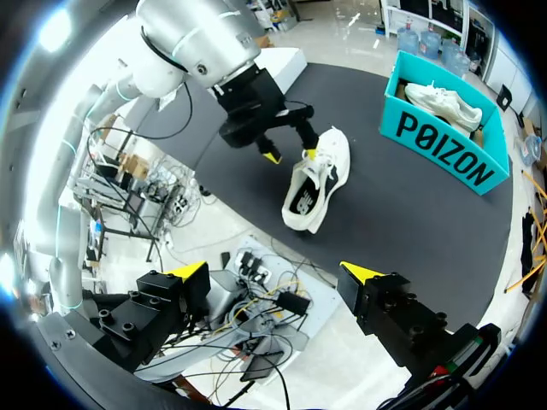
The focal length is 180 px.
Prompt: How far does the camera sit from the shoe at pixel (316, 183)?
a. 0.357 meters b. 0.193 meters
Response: a

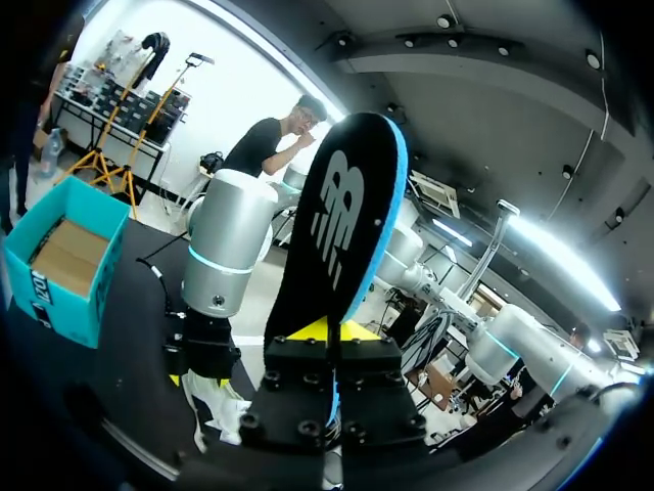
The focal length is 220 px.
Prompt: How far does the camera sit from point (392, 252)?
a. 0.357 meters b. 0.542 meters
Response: b

